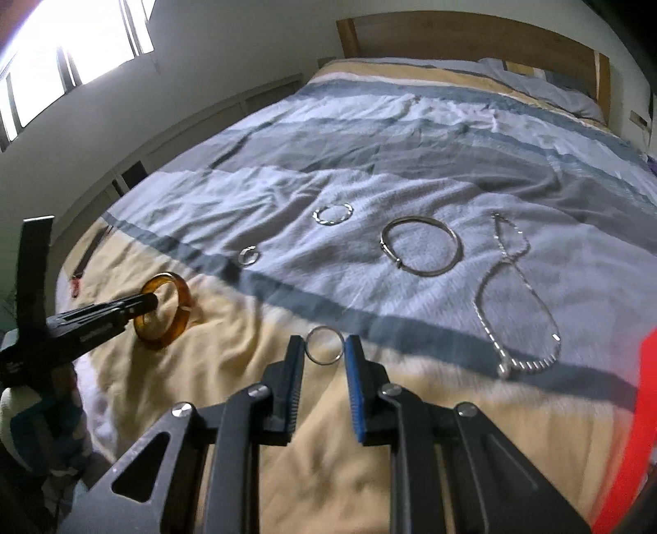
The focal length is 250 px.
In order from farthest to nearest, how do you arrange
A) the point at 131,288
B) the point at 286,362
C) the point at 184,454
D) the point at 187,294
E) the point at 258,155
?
1. the point at 258,155
2. the point at 131,288
3. the point at 187,294
4. the point at 286,362
5. the point at 184,454

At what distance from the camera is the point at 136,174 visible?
3.071ft

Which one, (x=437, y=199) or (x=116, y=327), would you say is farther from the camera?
(x=437, y=199)

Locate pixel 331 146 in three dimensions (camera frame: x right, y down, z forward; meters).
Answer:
(0.011, -0.212, 0.372)

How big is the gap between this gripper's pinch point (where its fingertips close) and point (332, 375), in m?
0.028

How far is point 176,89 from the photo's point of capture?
89.6cm

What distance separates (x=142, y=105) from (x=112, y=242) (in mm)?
1027

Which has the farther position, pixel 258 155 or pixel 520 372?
pixel 258 155

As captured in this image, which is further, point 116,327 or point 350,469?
point 116,327

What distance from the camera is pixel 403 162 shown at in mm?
293

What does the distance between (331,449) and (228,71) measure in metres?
1.778

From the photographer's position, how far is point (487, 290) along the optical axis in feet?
0.505

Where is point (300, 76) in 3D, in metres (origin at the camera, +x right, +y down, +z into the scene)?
(-0.193, -1.612, 1.555)

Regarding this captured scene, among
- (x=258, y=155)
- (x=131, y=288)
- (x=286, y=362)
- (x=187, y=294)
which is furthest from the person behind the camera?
(x=258, y=155)

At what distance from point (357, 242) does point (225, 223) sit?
0.164 metres

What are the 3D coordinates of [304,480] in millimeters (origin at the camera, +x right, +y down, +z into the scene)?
(-11, 108, 102)

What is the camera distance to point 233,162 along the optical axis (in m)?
0.430

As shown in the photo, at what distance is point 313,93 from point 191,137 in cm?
73.1

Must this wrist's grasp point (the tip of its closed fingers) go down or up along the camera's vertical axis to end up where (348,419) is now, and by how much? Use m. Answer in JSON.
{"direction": "down", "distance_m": 0.042}

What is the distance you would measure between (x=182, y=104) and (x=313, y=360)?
1.499 meters

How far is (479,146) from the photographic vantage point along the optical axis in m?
0.303

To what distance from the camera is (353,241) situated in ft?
0.702

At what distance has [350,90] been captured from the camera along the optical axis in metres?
0.791

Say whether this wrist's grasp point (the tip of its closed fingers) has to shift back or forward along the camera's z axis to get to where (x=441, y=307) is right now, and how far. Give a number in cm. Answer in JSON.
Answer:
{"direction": "forward", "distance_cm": 2.7}

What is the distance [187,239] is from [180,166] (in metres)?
0.408

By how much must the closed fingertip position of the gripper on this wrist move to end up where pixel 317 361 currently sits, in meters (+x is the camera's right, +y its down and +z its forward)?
(-0.006, 0.016, 0.022)

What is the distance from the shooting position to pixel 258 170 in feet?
1.201
